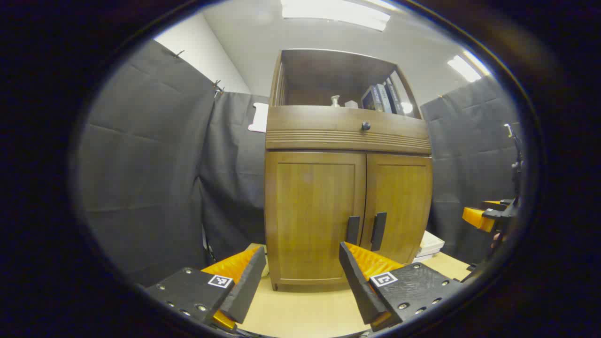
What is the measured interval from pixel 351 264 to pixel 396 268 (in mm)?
37

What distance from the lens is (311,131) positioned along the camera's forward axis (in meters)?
0.294

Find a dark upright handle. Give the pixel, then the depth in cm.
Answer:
[352, 229], 27.4 cm

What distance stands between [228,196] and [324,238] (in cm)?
69.1

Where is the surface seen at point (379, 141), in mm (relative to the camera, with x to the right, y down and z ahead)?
(174, -73, 288)

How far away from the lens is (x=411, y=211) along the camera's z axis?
0.278 meters

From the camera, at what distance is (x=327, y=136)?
292mm

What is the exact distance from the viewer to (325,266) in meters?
0.281

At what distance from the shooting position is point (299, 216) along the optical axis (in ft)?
0.953

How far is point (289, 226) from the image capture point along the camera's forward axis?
288mm

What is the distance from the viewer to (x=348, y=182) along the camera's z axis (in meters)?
0.292

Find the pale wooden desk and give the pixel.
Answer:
(304, 315)

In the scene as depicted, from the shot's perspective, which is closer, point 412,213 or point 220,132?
point 412,213

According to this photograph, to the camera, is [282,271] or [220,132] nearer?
[282,271]

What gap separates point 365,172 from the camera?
0.289 meters

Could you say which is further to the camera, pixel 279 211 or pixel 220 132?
pixel 220 132

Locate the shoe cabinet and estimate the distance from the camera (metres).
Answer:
(347,136), 0.292 metres

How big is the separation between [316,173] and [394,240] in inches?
10.54

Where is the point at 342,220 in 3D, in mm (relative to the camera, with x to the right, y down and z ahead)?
(90, 118, 288)

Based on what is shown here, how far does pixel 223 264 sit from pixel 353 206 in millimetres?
266
